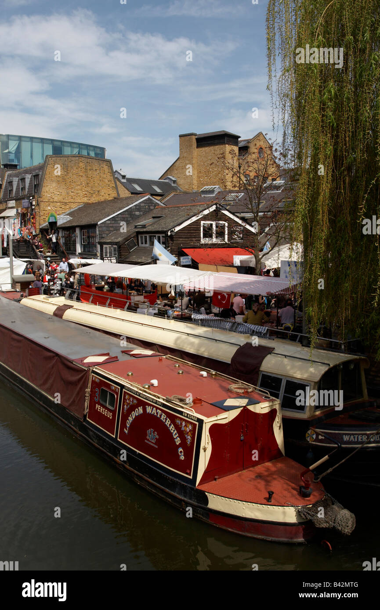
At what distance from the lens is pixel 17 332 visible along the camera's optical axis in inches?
610

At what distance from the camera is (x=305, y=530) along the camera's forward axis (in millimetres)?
8250

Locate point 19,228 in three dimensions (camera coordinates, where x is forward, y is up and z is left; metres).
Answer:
(42.97, 7.10, 15.87)

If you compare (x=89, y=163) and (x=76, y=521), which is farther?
(x=89, y=163)

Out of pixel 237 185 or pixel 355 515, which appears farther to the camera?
pixel 237 185

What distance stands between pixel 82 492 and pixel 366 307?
24.1ft

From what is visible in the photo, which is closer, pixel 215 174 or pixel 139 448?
pixel 139 448

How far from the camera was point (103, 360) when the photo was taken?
12.1 metres

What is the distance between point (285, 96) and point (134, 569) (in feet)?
31.8

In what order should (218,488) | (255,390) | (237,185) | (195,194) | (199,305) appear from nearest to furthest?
(218,488), (255,390), (199,305), (195,194), (237,185)

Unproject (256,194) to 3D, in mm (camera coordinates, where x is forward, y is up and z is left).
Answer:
(24953, 5974, -3587)

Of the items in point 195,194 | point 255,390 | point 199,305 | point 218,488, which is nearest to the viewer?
point 218,488

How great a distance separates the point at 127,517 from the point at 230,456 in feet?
8.12

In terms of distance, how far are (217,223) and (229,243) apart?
1.51m

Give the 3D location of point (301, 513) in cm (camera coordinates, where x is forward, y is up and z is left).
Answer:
(809, -366, -195)

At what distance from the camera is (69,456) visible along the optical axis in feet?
38.8

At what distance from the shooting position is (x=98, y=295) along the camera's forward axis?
20797 millimetres

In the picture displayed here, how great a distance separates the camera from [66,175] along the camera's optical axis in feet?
139

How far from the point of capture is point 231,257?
28359 millimetres

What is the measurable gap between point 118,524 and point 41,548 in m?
1.49

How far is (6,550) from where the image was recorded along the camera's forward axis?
8320mm

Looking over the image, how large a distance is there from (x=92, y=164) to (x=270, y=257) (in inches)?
1063

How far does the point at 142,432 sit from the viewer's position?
9875mm
